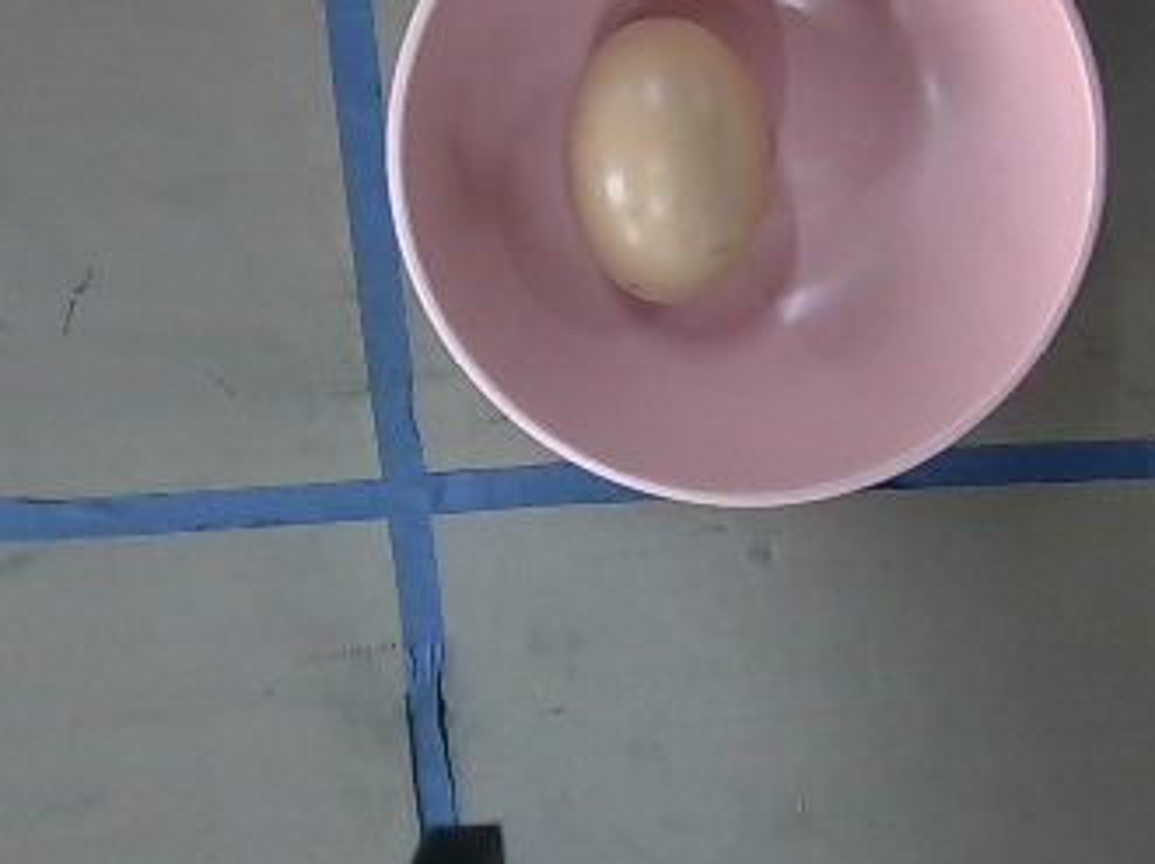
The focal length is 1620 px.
- For my lab report, what is the width of the egg in millimetres? Just the number.
= 42
- What's the camera depth reading for the egg in millimetres? Just the number.
= 328
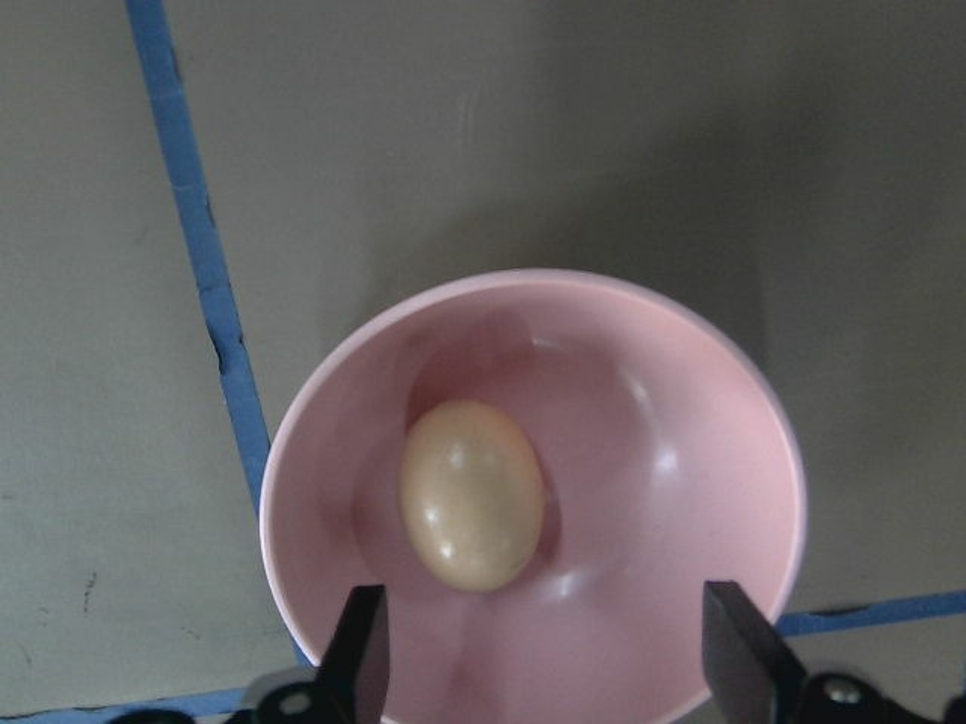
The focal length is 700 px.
- What's the camera depth reading for the egg in millimetres? Just the number.
= 195
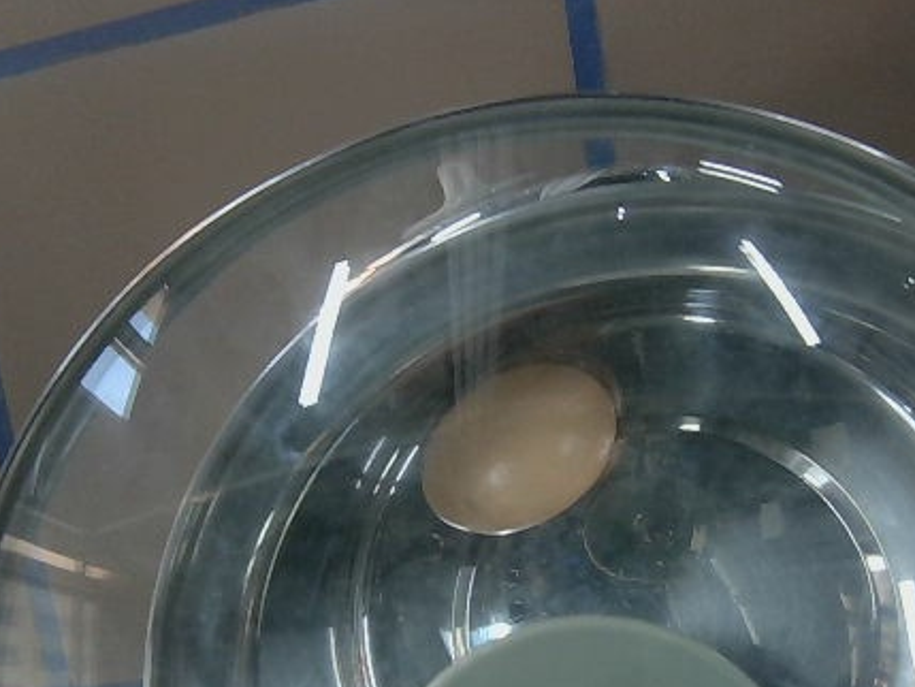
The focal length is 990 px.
- What's the camera depth reading for the lid in millimetres? Just the number.
= 262
